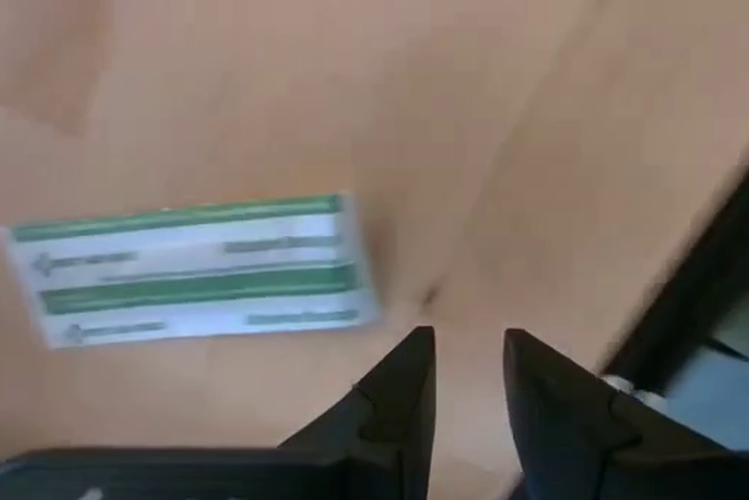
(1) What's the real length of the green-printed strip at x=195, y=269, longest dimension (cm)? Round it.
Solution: 9 centimetres
